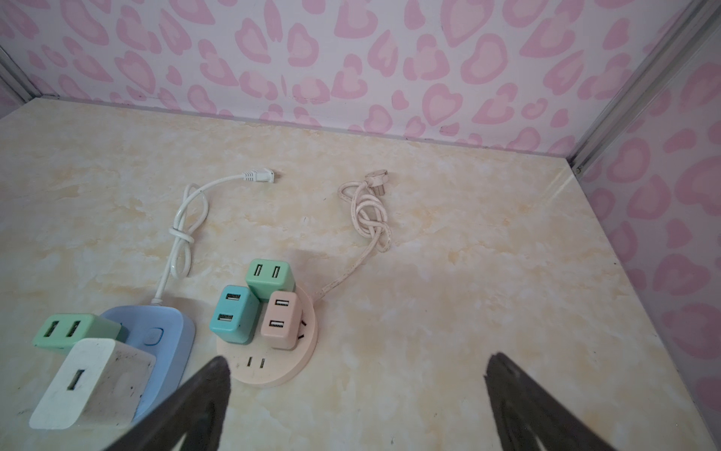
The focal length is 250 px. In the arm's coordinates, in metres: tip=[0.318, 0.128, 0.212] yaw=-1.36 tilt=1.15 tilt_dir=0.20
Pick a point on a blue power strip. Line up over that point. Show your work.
Blue power strip: at (163, 335)
Going straight down, the gripper lands at: (352, 418)
Error right in the image ≈ -0.195 m
Error up in the image ≈ 0.064 m
Image right, in the arm's axes = (cos(yaw), sin(yaw)) = (cos(-1.36), sin(-1.36)) = (0.209, -0.978)
Image up, in the arm's axes = (-sin(yaw), cos(yaw)) = (0.978, 0.209)
Move = error right * image right + error up * image up = -0.195 * (0.209, -0.978) + 0.064 * (0.978, 0.209) = (0.022, 0.204) m
Target = tip + move = (0.318, 0.128) + (0.022, 0.204) = (0.340, 0.332) m
Distance to move = sqrt(0.022^2 + 0.204^2) = 0.205 m
Lined up to begin with (within 0.02 m)? 0.205 >= 0.02, so no
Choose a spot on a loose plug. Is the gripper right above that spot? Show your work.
Loose plug: at (260, 175)
Going straight down, the gripper lands at: (352, 418)
Error right in the image ≈ -0.149 m
Error up in the image ≈ 0.296 m
Image right, in the arm's axes = (cos(yaw), sin(yaw)) = (cos(-1.36), sin(-1.36)) = (0.209, -0.978)
Image up, in the arm's axes = (-sin(yaw), cos(yaw)) = (0.978, 0.209)
Move = error right * image right + error up * image up = -0.149 * (0.209, -0.978) + 0.296 * (0.978, 0.209) = (0.258, 0.208) m
Target = tip + move = (0.318, 0.128) + (0.258, 0.208) = (0.576, 0.336) m
Distance to move = sqrt(0.258^2 + 0.208^2) = 0.331 m
Lined up (within 0.02 m)? 0.331 >= 0.02, so no
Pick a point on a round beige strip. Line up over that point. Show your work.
Round beige strip: at (269, 371)
Going straight down, the gripper lands at: (352, 418)
Error right in the image ≈ -0.079 m
Error up in the image ≈ 0.032 m
Image right, in the arm's axes = (cos(yaw), sin(yaw)) = (cos(-1.36), sin(-1.36)) = (0.209, -0.978)
Image up, in the arm's axes = (-sin(yaw), cos(yaw)) = (0.978, 0.209)
Move = error right * image right + error up * image up = -0.079 * (0.209, -0.978) + 0.032 * (0.978, 0.209) = (0.015, 0.084) m
Target = tip + move = (0.318, 0.128) + (0.015, 0.084) = (0.333, 0.212) m
Distance to move = sqrt(0.015^2 + 0.084^2) = 0.085 m
Lined up to begin with (within 0.02 m)? 0.085 >= 0.02, so no
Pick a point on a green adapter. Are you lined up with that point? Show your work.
Green adapter: at (74, 330)
Going straight down, the gripper lands at: (352, 418)
Error right in the image ≈ -0.240 m
Error up in the image ≈ 0.053 m
Image right, in the arm's axes = (cos(yaw), sin(yaw)) = (cos(-1.36), sin(-1.36)) = (0.209, -0.978)
Image up, in the arm's axes = (-sin(yaw), cos(yaw)) = (0.978, 0.209)
Move = error right * image right + error up * image up = -0.240 * (0.209, -0.978) + 0.053 * (0.978, 0.209) = (0.002, 0.246) m
Target = tip + move = (0.318, 0.128) + (0.002, 0.246) = (0.320, 0.374) m
Distance to move = sqrt(0.002^2 + 0.246^2) = 0.246 m
Lined up (within 0.02 m)? 0.246 >= 0.02, so no
